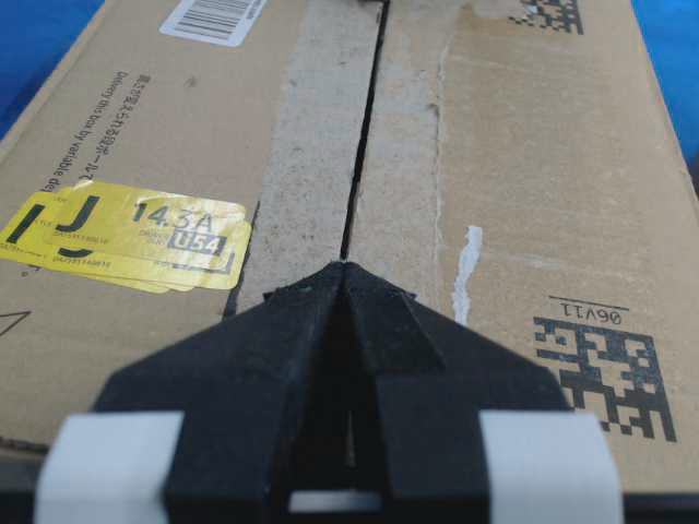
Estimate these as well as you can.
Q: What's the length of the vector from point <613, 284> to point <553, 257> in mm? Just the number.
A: 15
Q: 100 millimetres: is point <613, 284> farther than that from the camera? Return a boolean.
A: true
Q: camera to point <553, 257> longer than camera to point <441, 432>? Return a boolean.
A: true
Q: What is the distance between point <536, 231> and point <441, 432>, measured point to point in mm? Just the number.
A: 119
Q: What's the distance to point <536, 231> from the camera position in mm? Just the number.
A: 178
